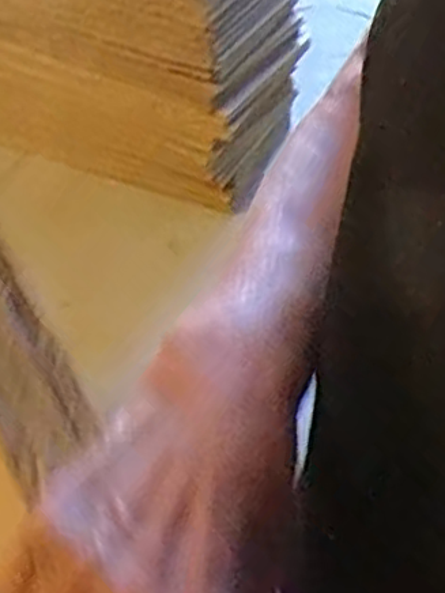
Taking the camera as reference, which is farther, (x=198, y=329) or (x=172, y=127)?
(x=172, y=127)

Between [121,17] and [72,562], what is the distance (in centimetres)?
49.1

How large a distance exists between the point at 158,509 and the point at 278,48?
1.771 ft

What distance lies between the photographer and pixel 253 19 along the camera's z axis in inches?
25.89

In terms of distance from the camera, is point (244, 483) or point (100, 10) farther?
point (100, 10)

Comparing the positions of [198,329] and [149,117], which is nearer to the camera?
[198,329]

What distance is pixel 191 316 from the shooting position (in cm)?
29.3

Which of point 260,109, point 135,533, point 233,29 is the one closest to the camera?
point 135,533

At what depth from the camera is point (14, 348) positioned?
31.5cm

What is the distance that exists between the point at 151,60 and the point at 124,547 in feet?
1.522

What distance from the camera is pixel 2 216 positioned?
79.2cm

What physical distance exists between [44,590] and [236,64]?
1.616ft

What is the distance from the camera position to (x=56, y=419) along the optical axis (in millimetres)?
304

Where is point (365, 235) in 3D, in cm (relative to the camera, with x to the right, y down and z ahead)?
(5.4, -2.3, 30.4)

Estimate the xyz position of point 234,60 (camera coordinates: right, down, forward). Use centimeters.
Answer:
(1.0, -19.3, 64.7)

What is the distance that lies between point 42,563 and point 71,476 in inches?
1.05

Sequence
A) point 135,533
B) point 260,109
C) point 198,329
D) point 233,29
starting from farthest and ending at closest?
1. point 260,109
2. point 233,29
3. point 198,329
4. point 135,533

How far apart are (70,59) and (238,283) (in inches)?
17.04

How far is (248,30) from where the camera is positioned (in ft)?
2.145

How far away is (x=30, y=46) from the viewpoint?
663 millimetres

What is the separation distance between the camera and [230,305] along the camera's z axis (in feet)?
0.963

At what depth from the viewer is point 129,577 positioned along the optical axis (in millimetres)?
238

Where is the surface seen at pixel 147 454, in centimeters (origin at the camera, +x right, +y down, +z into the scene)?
(-2.4, 5.0, 26.2)
